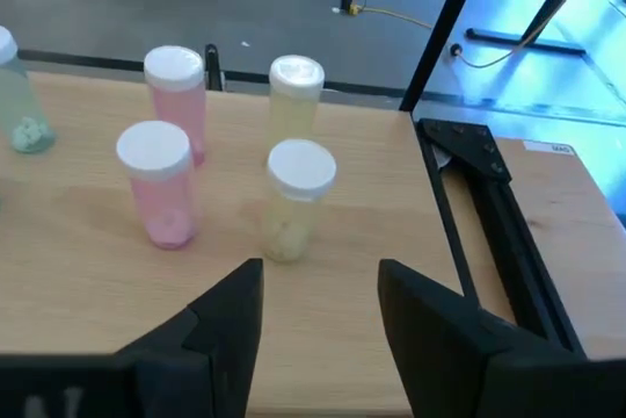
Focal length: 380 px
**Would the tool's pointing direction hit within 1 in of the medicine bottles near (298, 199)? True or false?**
True.

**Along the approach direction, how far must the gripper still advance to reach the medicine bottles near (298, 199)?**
3.8 cm.

